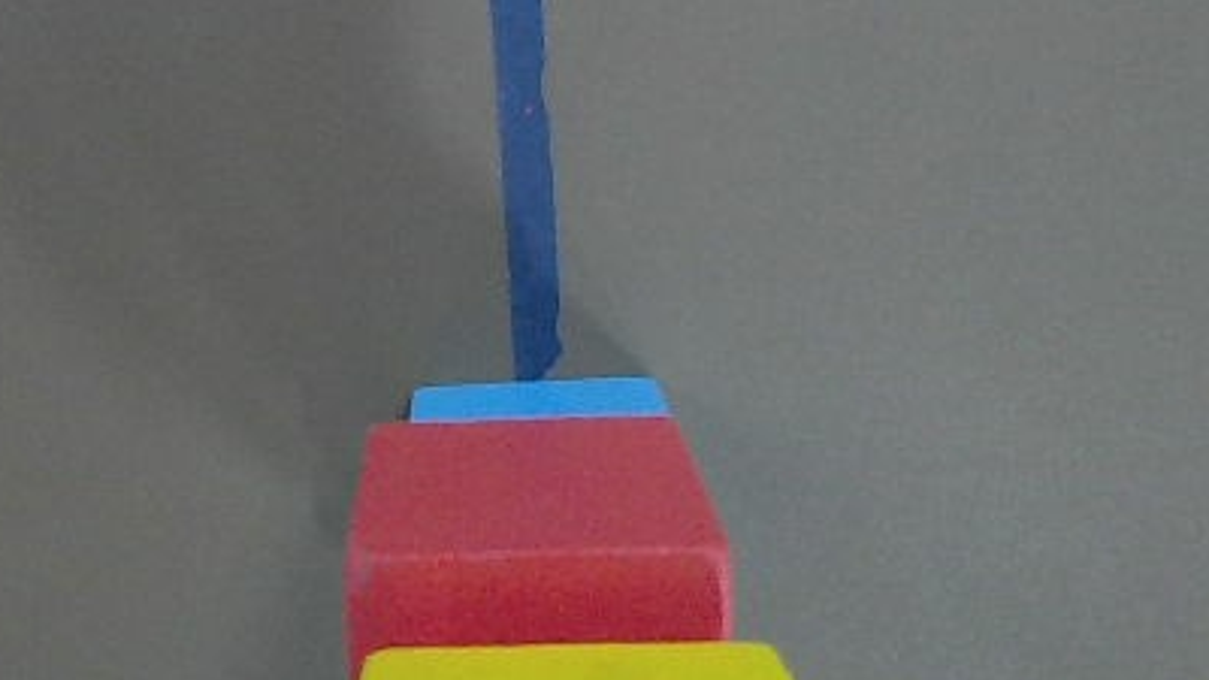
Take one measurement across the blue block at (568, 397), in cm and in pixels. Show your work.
Physical span ≈ 4.9 cm
Edges: (412, 402), (662, 395)
Span in the image = √((662 - 412)² + (402 - 395)²) = 250 px
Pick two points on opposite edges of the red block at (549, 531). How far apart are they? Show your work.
Physical span ≈ 5.1 cm
Edges: (347, 555), (714, 513)
Span in the image = √((714 - 347)² + (555 - 513)²) = 369 px
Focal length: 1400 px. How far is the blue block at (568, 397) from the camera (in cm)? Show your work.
Distance = focal length × physical span / span in the image = 1400 × 4.9 / 250 = 27.4 cm
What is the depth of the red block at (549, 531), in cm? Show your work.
Distance = focal length × physical span / span in the image = 1400 × 5.1 / 369 = 19.3 cm
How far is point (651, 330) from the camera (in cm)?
28.1
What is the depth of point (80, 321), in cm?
27.9
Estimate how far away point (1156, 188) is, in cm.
27.8
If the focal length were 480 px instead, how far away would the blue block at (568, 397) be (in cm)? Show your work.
Distance = focal length × physical span / span in the image = 480 × 4.9 / 250 = 9.4 cm
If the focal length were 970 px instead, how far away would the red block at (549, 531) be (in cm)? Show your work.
Distance = focal length × physical span / span in the image = 970 × 5.1 / 369 = 13.4 cm
